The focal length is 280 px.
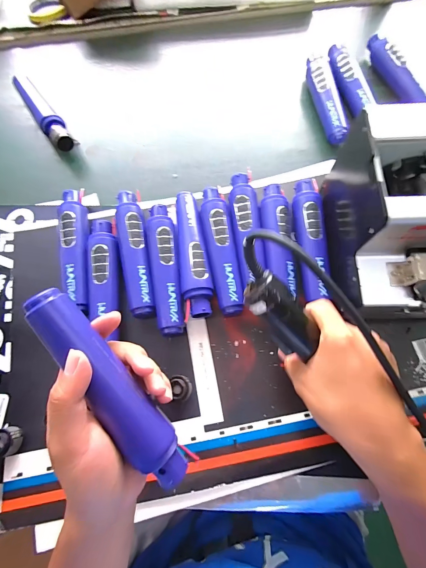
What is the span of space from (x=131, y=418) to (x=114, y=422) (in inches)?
0.47

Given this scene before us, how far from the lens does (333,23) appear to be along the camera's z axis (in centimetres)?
57.4

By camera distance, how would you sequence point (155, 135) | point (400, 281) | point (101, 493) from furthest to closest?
point (155, 135), point (400, 281), point (101, 493)

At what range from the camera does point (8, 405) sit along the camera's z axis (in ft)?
1.119

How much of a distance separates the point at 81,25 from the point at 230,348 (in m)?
0.689

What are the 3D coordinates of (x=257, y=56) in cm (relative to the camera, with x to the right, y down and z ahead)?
(8.8, -45.0, 56.1)

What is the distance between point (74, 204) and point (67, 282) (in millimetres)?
116

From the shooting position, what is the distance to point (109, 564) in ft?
0.738

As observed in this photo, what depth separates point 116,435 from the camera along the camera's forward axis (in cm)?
20.7

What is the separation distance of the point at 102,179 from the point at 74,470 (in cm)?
40.2

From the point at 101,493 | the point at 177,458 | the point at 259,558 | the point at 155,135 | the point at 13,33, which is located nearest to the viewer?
the point at 101,493

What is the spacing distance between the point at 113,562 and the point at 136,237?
0.316m

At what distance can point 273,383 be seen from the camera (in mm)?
334

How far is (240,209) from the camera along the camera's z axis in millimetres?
372

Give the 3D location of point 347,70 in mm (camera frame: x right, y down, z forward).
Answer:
(215, -341, 452)

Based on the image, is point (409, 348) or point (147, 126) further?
point (147, 126)

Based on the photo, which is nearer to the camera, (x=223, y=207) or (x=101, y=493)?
(x=101, y=493)

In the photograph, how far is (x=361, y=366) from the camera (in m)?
0.231

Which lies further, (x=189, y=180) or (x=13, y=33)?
(x=13, y=33)

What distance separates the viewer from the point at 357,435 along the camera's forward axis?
221 millimetres

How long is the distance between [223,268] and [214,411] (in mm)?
169

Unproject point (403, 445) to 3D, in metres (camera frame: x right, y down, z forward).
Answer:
(0.146, 0.123, 0.217)

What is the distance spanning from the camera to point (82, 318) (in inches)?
8.60
